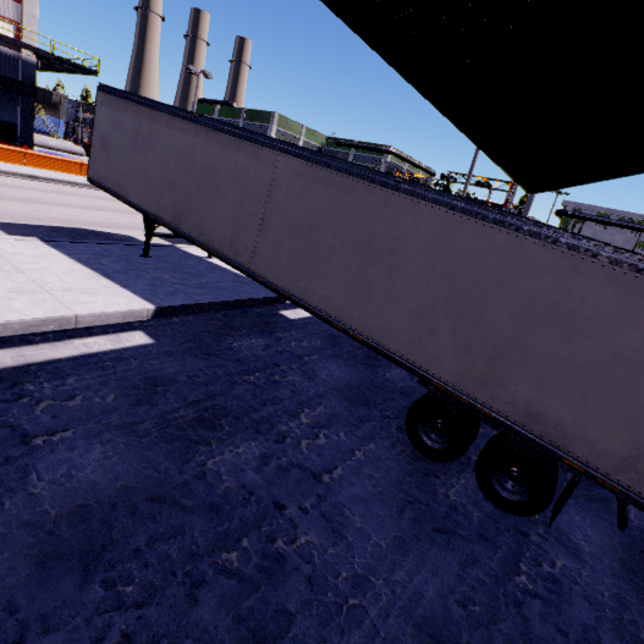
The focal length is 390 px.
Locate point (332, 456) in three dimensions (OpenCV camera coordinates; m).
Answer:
(0.17, 2.00, 5.96)

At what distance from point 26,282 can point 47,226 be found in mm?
6960

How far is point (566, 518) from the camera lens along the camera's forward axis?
616 cm

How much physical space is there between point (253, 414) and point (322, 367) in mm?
2520

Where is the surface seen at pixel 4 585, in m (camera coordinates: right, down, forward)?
(-2.58, 2.13, 3.35)

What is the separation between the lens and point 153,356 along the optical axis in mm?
7084

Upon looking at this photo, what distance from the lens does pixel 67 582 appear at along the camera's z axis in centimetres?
350

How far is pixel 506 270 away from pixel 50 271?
8.72 metres

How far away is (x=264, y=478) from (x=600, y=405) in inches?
174

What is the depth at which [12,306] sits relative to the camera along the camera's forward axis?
21.0 ft

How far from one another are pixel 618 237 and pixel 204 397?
6593 centimetres

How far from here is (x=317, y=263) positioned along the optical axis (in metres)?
7.35

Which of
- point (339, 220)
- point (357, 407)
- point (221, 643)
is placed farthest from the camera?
point (357, 407)

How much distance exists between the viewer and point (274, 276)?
8.03 meters

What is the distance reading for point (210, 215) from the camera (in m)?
8.98

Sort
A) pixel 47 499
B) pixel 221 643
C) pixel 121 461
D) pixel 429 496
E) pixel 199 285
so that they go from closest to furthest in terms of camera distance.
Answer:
pixel 221 643, pixel 47 499, pixel 121 461, pixel 429 496, pixel 199 285

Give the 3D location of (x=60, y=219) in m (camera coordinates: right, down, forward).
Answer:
(-9.54, -3.80, 14.44)

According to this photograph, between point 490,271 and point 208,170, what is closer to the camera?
point 490,271

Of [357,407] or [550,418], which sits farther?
[357,407]

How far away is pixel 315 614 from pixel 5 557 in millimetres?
2778

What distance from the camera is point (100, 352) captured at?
673cm

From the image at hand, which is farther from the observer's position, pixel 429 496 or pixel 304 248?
pixel 304 248

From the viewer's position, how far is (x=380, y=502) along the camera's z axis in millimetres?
5358
